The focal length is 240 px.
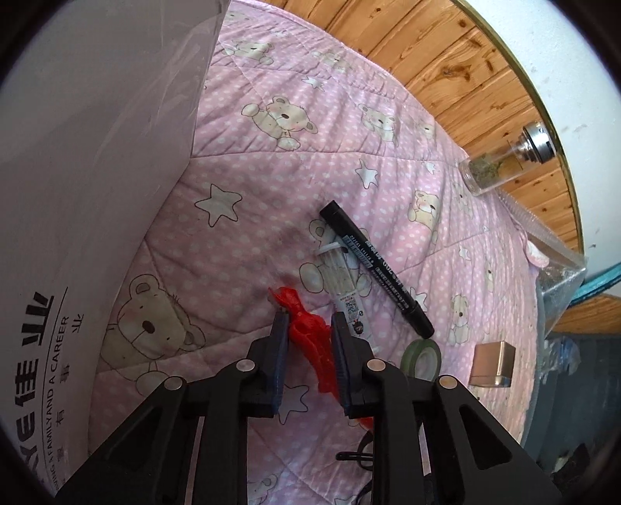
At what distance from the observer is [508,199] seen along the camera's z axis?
1.434ft

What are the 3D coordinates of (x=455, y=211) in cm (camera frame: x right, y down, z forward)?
(19.9, -6.1, 27.4)

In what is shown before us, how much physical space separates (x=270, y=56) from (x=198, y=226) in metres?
0.222

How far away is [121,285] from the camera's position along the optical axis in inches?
3.77

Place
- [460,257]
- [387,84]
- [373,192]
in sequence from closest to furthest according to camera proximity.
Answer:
[373,192] < [460,257] < [387,84]

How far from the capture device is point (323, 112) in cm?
20.2

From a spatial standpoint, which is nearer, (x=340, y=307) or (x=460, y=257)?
(x=340, y=307)

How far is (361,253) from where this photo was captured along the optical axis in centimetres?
16.4

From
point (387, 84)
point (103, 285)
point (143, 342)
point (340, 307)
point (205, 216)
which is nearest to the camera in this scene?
point (103, 285)

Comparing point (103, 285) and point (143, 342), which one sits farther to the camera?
point (143, 342)

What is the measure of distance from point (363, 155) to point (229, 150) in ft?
0.406

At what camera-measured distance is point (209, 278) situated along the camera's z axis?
0.122m

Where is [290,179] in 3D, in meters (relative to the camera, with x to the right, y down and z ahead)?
(-0.012, -0.055, 0.163)

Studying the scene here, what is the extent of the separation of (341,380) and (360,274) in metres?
0.101

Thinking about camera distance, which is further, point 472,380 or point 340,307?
point 472,380

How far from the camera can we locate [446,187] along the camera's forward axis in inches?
10.87

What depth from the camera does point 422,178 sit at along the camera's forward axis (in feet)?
0.819

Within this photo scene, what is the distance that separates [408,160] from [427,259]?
12.1cm

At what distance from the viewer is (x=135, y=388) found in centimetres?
8.6

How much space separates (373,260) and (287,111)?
5.73 inches

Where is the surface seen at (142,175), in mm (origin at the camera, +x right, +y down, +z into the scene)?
(-63, -32, 72)

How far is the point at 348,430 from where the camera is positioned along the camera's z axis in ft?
0.431

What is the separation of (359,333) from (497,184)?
38.0 centimetres
